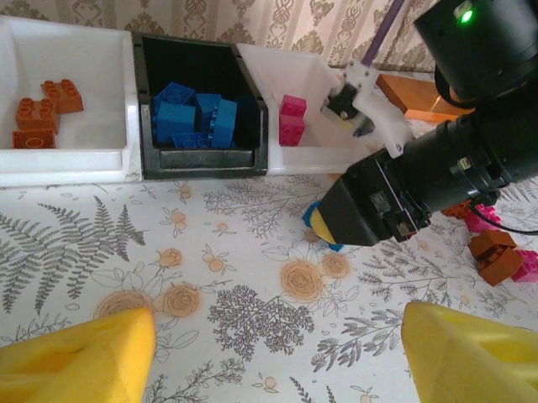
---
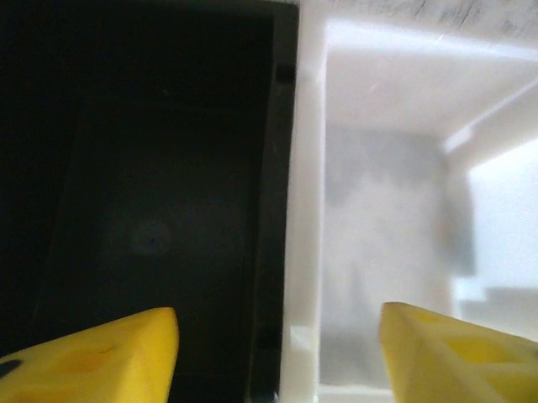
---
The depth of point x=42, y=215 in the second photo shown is 16.3 cm.
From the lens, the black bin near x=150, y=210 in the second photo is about 17.8 cm away.
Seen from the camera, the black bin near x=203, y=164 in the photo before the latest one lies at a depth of 31.4 cm.
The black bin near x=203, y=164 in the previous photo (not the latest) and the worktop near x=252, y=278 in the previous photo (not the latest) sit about 11.8 cm from each other.
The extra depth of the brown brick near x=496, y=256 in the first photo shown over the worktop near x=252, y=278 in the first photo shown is 5.8 cm.
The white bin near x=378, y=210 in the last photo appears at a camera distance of 19.3 cm.
